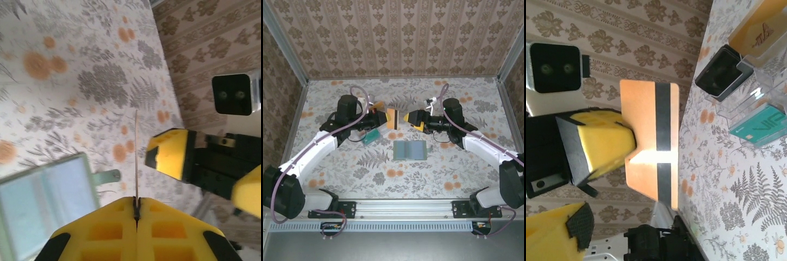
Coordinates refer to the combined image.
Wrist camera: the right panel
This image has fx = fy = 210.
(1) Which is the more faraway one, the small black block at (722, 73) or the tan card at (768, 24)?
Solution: The small black block
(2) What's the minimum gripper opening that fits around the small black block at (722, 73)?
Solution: Around 5.9 cm
